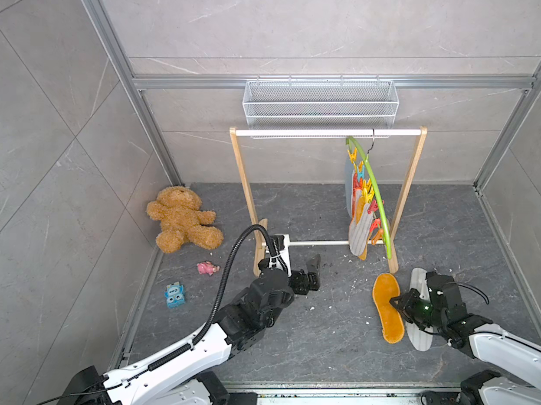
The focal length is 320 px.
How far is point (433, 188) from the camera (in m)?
1.229
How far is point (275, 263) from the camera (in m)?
0.655
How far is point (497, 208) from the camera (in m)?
1.191
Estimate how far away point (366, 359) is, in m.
0.830
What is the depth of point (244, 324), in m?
0.579
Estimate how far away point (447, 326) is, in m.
0.680
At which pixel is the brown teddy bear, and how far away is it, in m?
(187, 223), 1.025 m
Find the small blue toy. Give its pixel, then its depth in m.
(175, 292), 0.928 m
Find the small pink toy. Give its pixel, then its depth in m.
(206, 267), 0.965 m
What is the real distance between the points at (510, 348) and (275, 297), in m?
0.417
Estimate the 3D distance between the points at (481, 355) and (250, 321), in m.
0.446
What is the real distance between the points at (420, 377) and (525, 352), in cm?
34.7
